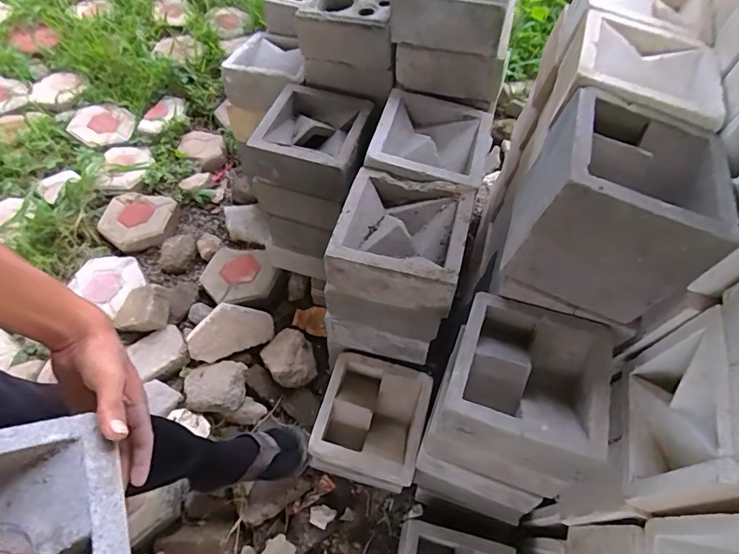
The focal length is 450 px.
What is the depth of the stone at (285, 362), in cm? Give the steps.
Endpoints: (275, 336), (307, 384)
Actual span: about 14.0 cm
Span in the image = sqrt((307 - 275)^2 + (384 - 336)^2) = 58 px
Depth = focal length * actual span / span in the image = 450 * 14.0 / 58 = 108.6 cm
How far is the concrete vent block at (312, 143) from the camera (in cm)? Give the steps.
Endpoints: (257, 127), (362, 161)
Actual span: about 23.4 cm
Span in the image = sqrt((362 - 257)^2 + (161 - 127)^2) = 110 px
Depth = focal length * actual span / span in the image = 450 * 23.4 / 110 = 95.7 cm
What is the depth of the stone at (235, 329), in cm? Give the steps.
Endpoints: (187, 348), (272, 317)
Actual span: about 21.3 cm
Span in the image = sqrt((272 - 187)^2 + (348 - 317)^2) = 90 px
Depth = focal length * actual span / span in the image = 450 * 21.3 / 90 = 106.5 cm
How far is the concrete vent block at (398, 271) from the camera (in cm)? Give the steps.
Endpoints: (332, 230), (462, 261)
Actual span: about 22.2 cm
Span in the image = sqrt((462 - 332)^2 + (261 - 230)^2) = 134 px
Depth = focal length * actual span / span in the image = 450 * 22.2 / 134 = 74.6 cm
